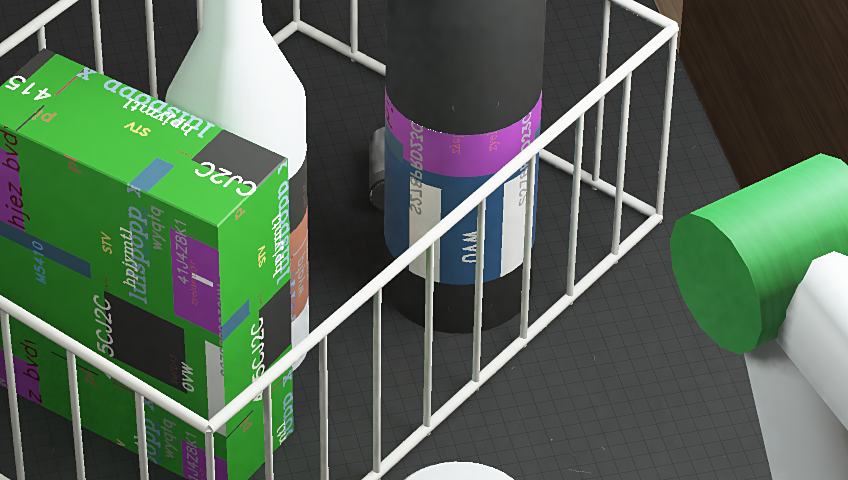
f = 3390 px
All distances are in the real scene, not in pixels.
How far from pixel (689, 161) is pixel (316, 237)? 0.8 ft
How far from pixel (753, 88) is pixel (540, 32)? 2.6 ft
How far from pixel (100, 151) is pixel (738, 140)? 3.3 ft
